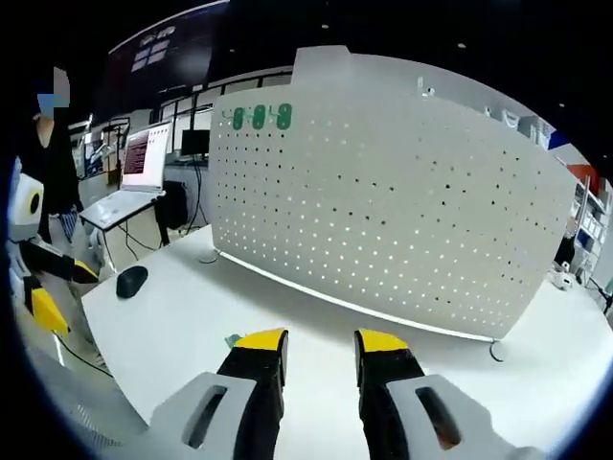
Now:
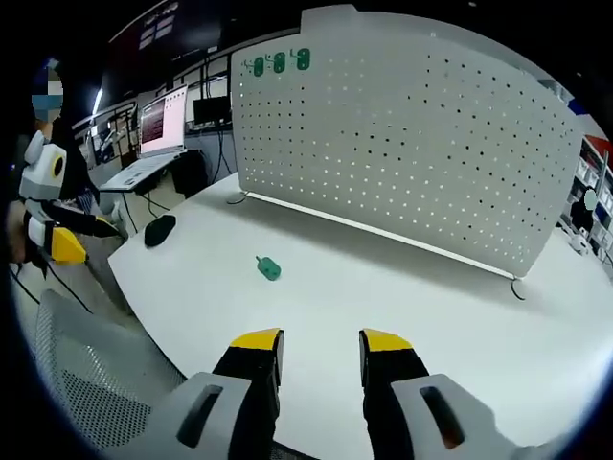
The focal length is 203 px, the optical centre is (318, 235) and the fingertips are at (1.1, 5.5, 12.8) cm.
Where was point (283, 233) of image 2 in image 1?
[253, 303]
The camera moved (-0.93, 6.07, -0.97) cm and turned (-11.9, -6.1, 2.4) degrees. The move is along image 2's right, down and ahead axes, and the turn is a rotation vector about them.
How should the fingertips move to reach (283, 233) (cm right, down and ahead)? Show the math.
Match in image 1: (253, 303)
Lens distortion: too large to triangulate
Estimated depth ≈ 37.6 cm
Right of the camera = (x − centre x) × depth / focal length = (283 − 318) × 37.6 / 203 = -6.5 cm
Down from the camera = (y − centre y) × depth / focal length = (233 − 235) × 37.6 / 203 = -0.4 cm
From the fingertips = (right, down, depth) − fingertips = (-6.5, -0.4, 37.6) − (1.1, 5.5, 12.8) = (-7.6, -5.9, 24.8) cm
If I closed now, would that point be between the fingertips? no
